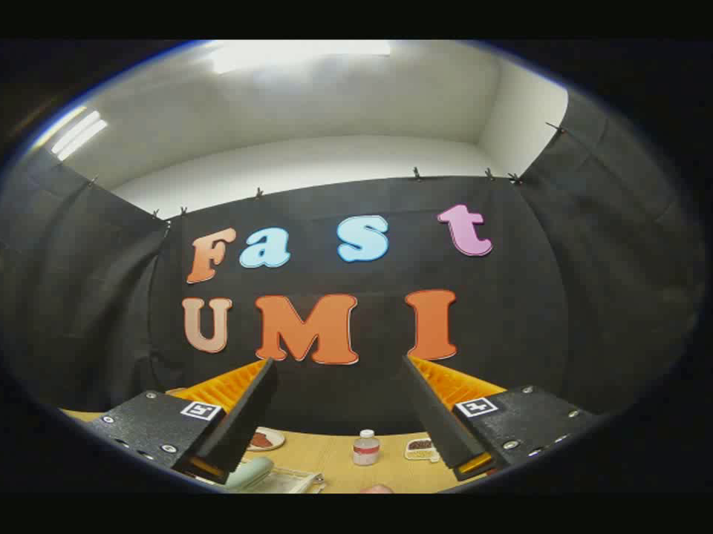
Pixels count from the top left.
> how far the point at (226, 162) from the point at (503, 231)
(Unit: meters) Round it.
Looks like 1.88m.
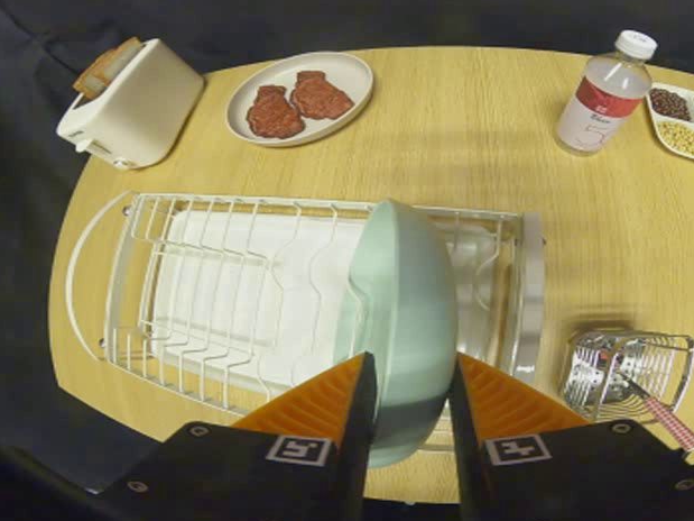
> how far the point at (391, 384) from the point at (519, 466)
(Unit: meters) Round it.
Looks like 0.06m.
